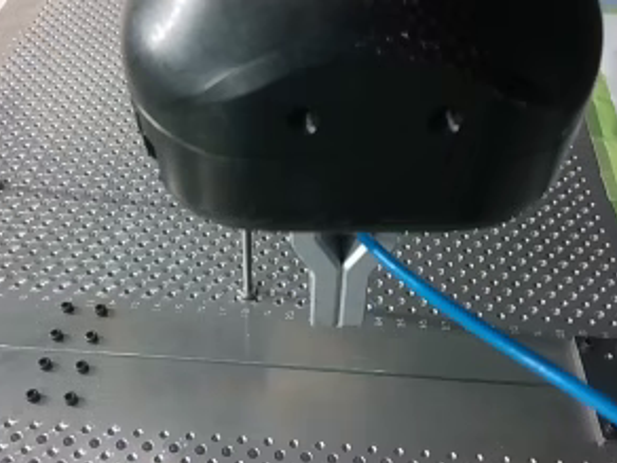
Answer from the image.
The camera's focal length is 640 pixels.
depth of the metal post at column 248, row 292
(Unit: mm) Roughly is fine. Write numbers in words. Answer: Five hundred eighty-five millimetres.
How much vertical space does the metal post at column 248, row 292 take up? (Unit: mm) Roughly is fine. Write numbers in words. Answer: Sixty-two millimetres.
